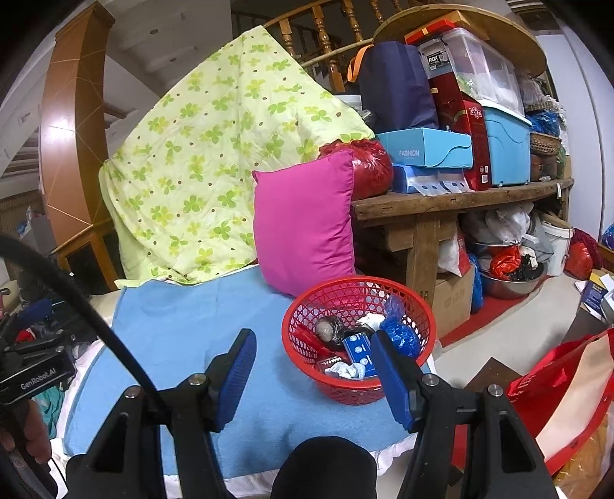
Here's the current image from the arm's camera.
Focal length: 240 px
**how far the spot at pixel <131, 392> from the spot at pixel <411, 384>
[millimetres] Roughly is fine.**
approximately 111 mm

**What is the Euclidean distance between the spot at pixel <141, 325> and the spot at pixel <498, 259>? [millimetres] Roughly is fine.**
approximately 1614 mm

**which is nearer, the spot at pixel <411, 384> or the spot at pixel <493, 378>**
the spot at pixel <411, 384>

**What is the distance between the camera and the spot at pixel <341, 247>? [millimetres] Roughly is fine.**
approximately 509 mm

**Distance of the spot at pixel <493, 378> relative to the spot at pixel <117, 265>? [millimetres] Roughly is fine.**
approximately 1764 mm

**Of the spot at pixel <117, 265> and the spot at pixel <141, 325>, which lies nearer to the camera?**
the spot at pixel <141, 325>

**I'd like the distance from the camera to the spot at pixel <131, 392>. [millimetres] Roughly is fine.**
approximately 63 mm

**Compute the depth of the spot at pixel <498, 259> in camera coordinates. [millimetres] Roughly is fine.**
approximately 910 mm

